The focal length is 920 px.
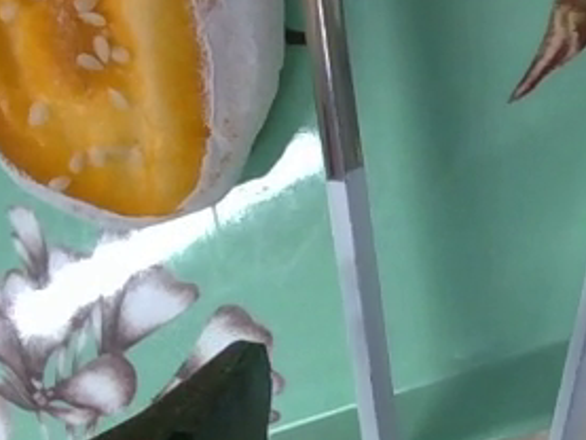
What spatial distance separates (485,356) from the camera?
19.6cm

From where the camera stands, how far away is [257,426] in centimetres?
13.6

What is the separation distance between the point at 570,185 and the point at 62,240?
0.12m

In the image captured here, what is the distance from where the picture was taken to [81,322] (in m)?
0.23

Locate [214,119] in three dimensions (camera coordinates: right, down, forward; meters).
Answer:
(-0.013, -0.018, 0.168)

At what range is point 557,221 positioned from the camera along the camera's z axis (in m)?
0.18

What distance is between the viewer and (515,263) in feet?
0.62

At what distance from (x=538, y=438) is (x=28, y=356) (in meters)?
0.12

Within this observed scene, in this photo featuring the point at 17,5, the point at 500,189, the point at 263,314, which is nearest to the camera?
the point at 17,5

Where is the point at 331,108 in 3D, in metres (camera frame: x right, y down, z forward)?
(0.008, -0.022, 0.183)

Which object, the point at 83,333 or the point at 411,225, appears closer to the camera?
the point at 411,225

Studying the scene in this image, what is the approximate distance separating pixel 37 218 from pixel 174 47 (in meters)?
0.08

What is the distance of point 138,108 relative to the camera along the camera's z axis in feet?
0.55

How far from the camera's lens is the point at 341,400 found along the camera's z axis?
0.21 meters

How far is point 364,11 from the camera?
0.19 meters

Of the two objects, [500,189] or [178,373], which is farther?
[178,373]

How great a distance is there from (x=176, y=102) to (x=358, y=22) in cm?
4.5

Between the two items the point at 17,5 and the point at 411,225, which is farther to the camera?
the point at 411,225

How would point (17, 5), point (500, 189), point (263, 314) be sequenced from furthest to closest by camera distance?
point (263, 314)
point (500, 189)
point (17, 5)

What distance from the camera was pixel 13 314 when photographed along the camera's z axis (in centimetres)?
23.0

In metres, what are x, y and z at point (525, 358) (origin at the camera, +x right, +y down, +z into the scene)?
(0.051, 0.030, 0.193)

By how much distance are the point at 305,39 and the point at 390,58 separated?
18 mm
